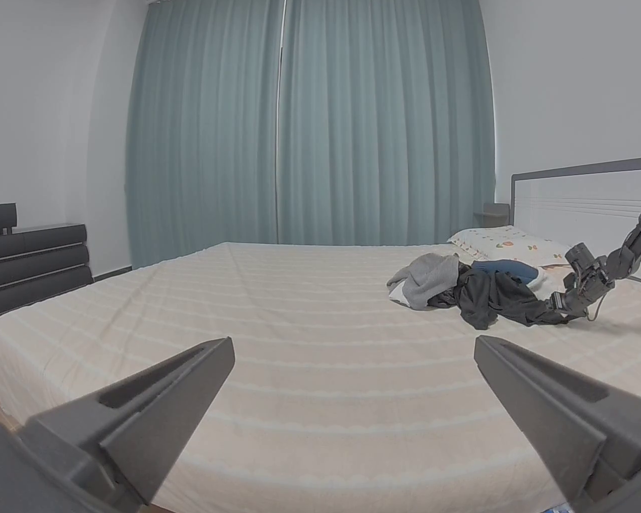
The additional distance from the camera to the point at (528,98), beyond the point at (385,299), is 0.30 m.
The estimated distance from the point at (528,98) to the point at (181,231) is 2.83 m.
The z-distance from the camera to the point at (181,231) is 2.20 m.
Looking through the camera, the point at (284,104) is about 1.80 m away.
The front-to-back separation from the point at (327,286) back to the point at (436,219) is 0.91 m.
